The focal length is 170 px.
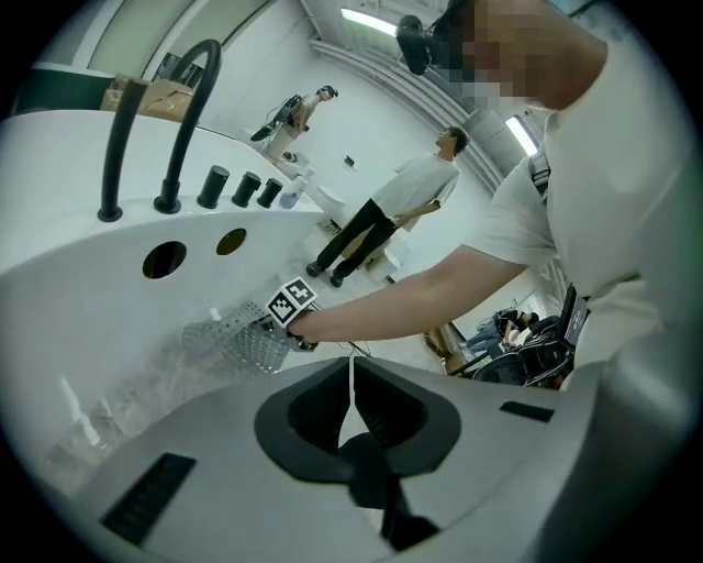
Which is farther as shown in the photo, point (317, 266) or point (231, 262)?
point (317, 266)

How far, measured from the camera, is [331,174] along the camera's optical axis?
2583 millimetres

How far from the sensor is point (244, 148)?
749mm

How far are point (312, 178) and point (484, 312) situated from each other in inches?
167.09

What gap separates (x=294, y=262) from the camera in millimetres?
1389

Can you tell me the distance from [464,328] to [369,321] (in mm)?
3762

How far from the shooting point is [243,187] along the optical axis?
1.107 ft

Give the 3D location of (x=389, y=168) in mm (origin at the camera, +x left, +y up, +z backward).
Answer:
(-633, 1790, -2390)

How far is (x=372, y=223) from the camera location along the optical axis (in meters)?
1.443

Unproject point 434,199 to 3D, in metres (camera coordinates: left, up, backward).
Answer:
(-0.701, 0.660, -1.228)

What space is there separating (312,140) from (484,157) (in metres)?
2.839

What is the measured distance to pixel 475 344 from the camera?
227.8cm

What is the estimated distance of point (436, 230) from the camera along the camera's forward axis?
2.571 metres

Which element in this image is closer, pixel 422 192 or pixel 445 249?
pixel 422 192

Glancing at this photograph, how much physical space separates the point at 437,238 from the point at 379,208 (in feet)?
5.745

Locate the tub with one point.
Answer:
(88, 287)

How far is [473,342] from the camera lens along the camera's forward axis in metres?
2.296

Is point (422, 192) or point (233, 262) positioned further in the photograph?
point (422, 192)

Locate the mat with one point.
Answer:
(237,341)
